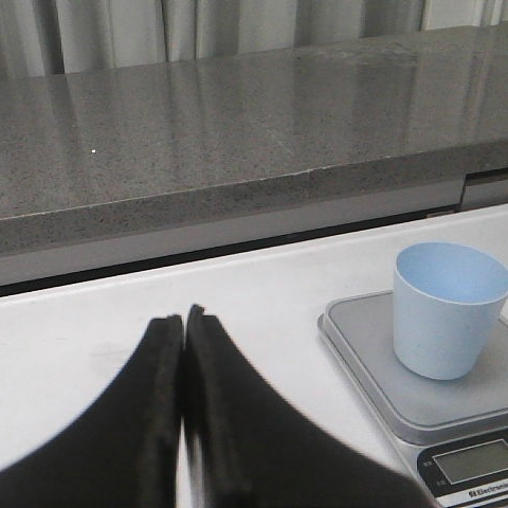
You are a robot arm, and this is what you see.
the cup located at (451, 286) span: 4 inches
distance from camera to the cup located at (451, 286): 16 inches
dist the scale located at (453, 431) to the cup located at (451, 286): 4 inches
